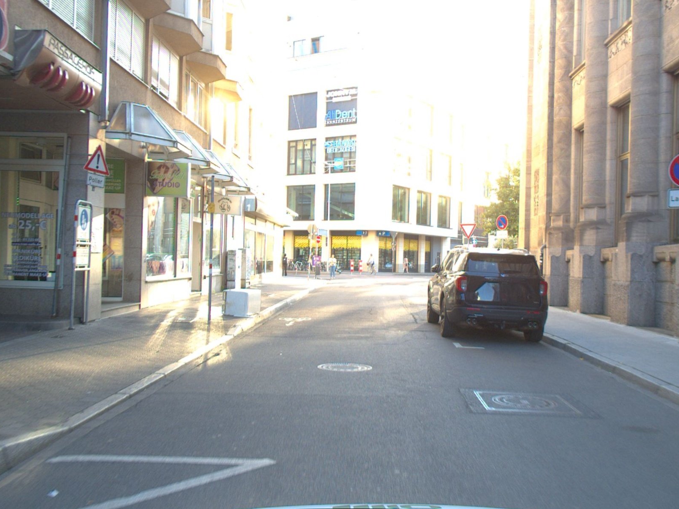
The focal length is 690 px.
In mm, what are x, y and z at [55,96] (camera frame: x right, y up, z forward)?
(-4665, 2473, 11332)

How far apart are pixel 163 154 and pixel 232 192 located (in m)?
9.06

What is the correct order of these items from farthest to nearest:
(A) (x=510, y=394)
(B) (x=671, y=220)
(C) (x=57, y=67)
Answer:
(B) (x=671, y=220) → (C) (x=57, y=67) → (A) (x=510, y=394)

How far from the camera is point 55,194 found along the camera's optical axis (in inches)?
633

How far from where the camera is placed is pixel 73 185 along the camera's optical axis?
13065 mm

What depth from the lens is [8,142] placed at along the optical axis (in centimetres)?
1370

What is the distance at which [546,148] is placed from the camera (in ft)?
74.3

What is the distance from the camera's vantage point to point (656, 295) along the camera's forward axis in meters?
15.0

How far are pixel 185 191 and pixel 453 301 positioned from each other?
23.7 feet

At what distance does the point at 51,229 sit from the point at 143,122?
10.6 feet

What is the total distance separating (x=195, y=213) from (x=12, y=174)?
794 cm

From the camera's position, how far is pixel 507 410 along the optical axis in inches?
275

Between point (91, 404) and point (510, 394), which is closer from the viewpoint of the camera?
point (91, 404)

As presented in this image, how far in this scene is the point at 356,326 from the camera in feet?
48.4

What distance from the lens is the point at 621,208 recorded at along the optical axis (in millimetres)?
18299

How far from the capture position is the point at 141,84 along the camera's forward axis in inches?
623

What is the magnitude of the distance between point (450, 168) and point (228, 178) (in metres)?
59.0

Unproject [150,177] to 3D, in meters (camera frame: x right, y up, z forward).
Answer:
(-4.54, 1.75, 16.51)

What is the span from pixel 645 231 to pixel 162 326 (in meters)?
10.5

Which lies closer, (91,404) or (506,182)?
(91,404)

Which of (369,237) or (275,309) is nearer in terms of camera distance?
(275,309)

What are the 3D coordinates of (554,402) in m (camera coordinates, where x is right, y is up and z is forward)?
(2.33, -1.53, 7.41)

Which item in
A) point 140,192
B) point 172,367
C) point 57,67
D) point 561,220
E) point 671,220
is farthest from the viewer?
point 561,220
